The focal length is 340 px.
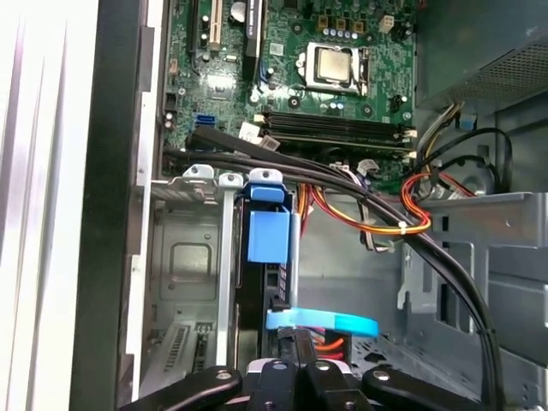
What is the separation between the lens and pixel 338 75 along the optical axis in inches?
12.89

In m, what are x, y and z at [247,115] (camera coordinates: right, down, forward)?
(-0.025, -0.089, 0.317)

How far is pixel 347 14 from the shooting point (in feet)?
1.104

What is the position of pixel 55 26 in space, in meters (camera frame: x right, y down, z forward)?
(-0.203, -0.170, 0.310)

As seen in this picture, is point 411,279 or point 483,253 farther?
point 411,279

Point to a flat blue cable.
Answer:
(320, 323)

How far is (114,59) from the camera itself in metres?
0.149

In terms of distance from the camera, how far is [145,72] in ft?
0.514

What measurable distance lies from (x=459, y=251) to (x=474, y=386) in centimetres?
9.9

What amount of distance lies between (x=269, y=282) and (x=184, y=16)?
0.267m

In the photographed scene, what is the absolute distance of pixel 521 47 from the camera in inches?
9.23

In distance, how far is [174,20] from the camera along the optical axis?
1.018 ft

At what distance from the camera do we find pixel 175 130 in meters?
0.305

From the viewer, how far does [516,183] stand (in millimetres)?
341

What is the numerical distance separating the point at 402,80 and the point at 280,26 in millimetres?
136

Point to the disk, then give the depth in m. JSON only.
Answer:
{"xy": [266, 235], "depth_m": 0.174}

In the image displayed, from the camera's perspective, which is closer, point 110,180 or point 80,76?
point 110,180

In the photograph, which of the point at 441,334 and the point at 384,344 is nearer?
the point at 441,334

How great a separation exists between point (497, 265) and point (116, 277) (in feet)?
0.784
